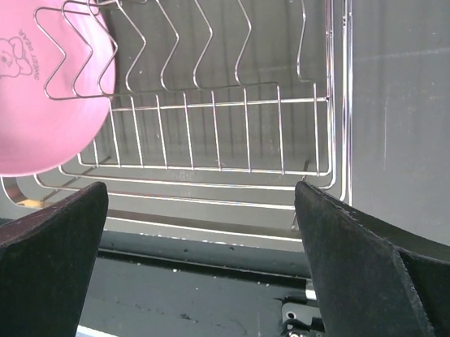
* **TCP lateral offset to the dish rack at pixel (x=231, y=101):** 1 inch to the right
* **the pink plate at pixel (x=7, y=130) fingertip range:** 8 inches
* **the dish rack forward separation from the fingertips along the gripper's pointing direction:** 6 inches
